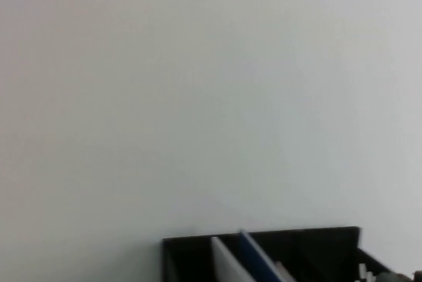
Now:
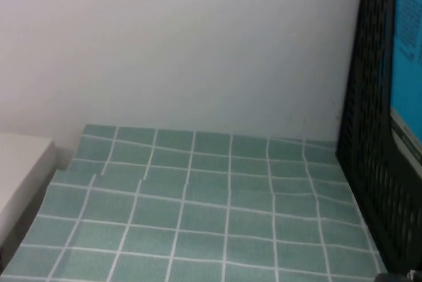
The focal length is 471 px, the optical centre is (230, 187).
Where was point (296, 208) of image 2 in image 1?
out of view
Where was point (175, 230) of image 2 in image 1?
out of view
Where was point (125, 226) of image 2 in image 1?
out of view
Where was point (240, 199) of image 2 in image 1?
out of view
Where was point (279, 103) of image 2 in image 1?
out of view
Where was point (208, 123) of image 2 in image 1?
out of view
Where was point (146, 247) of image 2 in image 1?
out of view
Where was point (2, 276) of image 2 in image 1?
out of view
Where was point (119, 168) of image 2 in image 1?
out of view
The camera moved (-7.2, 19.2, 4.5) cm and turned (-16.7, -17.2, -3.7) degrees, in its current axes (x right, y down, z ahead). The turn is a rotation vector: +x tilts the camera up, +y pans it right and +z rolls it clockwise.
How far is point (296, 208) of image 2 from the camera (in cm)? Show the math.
Same point in image 1: out of view, so can't triangulate
Depth by eye ≈ 49.3 cm
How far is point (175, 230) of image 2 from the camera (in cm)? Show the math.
Same point in image 1: out of view, so can't triangulate
Depth by eye ≈ 44.7 cm
